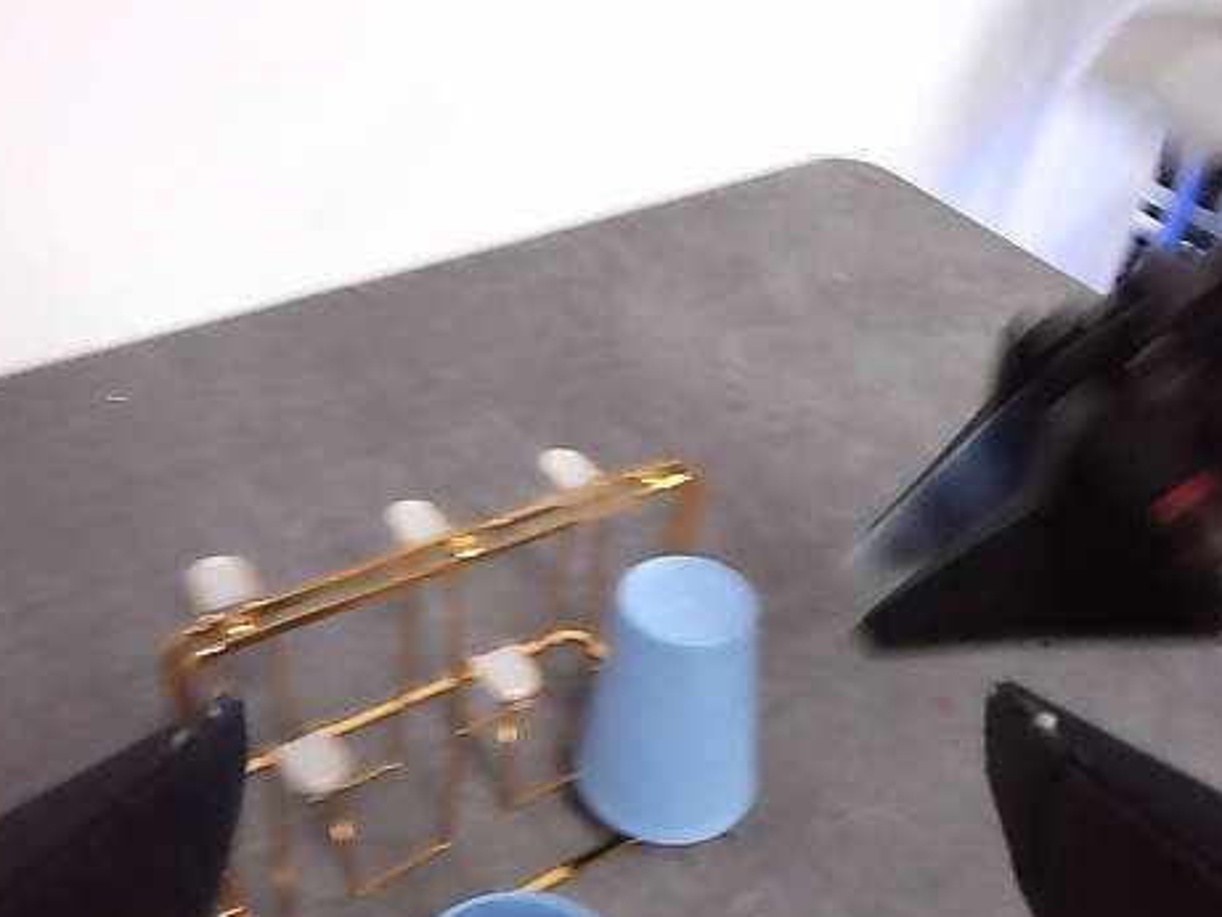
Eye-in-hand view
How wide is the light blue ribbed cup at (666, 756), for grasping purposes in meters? 0.069
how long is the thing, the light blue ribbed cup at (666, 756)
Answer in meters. 0.129
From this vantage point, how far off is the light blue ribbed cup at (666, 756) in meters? 0.507
